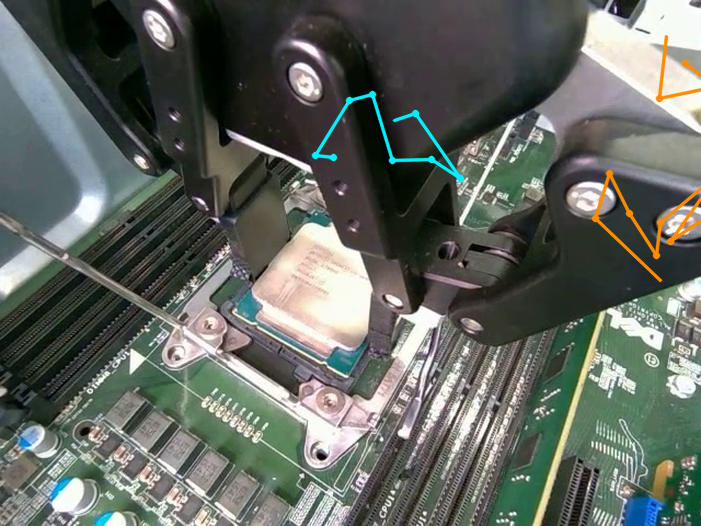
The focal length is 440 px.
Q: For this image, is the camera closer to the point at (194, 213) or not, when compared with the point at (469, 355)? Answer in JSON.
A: {"answer": false}
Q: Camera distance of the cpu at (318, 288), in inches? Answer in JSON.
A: {"answer_in": 5.8}
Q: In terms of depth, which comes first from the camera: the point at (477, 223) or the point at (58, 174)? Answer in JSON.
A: {"answer": "point at (58, 174)"}
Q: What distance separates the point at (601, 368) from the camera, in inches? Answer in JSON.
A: {"answer_in": 5.9}
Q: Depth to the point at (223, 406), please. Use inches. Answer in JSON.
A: {"answer_in": 5.2}
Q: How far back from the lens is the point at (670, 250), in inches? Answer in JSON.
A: {"answer_in": 2.4}
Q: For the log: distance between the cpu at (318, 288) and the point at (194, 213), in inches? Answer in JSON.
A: {"answer_in": 2.5}
